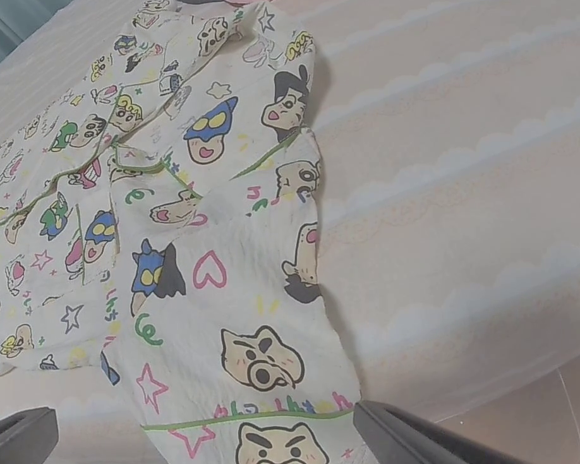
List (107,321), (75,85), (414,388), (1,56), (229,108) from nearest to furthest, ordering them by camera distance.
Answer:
(414,388) < (107,321) < (229,108) < (75,85) < (1,56)

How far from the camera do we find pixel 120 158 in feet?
0.843

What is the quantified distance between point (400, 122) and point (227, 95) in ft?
0.512

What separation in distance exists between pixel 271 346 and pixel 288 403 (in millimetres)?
38

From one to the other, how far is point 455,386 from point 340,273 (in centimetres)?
8.4

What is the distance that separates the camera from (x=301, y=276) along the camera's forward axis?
182 millimetres

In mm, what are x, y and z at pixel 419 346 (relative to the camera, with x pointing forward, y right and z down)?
(161, 67, 56)

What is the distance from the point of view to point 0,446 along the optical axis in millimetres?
45

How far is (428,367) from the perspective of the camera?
0.159 metres

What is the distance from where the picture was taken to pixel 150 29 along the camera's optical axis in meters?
0.363

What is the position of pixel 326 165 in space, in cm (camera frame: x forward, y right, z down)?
(22.0, 2.5, -4.4)

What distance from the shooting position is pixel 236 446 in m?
0.155

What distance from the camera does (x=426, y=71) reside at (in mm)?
237

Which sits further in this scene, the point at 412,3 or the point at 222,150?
the point at 412,3

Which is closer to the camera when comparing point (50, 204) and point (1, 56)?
point (50, 204)

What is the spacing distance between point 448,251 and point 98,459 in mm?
264

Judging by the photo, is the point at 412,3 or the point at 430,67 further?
the point at 412,3

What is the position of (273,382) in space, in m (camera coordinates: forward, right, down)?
(0.167, -0.006, 0.080)

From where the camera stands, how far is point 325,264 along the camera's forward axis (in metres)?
0.188

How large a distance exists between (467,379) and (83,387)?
0.787 ft

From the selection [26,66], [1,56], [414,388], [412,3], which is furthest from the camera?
[1,56]

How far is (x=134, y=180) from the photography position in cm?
23.8

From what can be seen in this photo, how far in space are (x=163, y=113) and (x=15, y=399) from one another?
307mm
